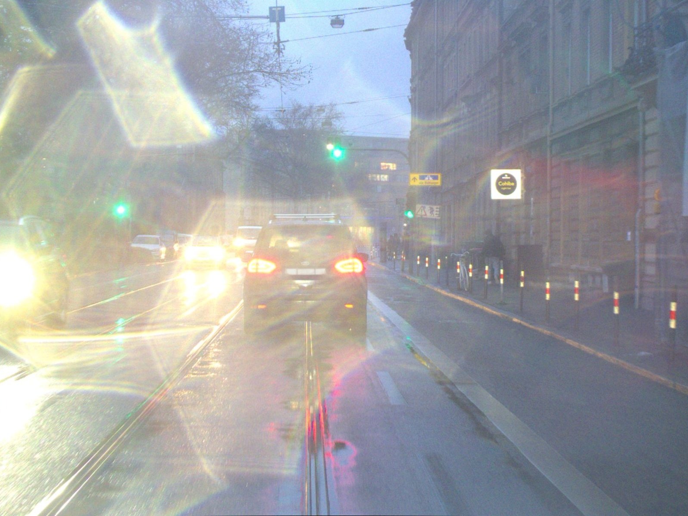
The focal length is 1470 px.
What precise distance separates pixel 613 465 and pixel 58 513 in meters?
3.89

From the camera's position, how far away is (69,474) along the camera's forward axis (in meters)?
9.18

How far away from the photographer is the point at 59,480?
8947 millimetres

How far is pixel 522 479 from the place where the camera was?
30.4 feet

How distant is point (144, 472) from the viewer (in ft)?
30.1

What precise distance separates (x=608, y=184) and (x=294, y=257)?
50.2 ft

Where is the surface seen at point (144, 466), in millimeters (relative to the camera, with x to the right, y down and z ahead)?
(-1291, 1342, 9519)

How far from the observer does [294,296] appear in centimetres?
2091

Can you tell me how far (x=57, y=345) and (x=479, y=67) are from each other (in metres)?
43.9

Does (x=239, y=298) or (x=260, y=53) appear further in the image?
(x=260, y=53)

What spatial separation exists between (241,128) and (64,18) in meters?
17.7

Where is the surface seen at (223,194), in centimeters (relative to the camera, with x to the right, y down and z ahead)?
(-232, -122, 2830)

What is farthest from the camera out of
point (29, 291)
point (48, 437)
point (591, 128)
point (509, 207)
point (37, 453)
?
point (509, 207)

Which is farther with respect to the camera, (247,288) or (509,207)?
(509,207)

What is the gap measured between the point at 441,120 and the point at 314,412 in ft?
137

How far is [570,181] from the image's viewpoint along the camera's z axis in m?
39.8

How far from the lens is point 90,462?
31.5ft

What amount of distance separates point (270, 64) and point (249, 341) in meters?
8.84

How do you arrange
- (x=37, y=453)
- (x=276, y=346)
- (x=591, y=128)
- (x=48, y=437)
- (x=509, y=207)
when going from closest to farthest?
(x=37, y=453) < (x=48, y=437) < (x=276, y=346) < (x=591, y=128) < (x=509, y=207)

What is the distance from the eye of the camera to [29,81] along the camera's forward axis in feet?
124

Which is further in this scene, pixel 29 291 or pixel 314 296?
pixel 314 296

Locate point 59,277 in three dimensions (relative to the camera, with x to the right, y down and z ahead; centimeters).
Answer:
(-379, 26, 1962)

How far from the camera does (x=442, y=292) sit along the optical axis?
6193 cm
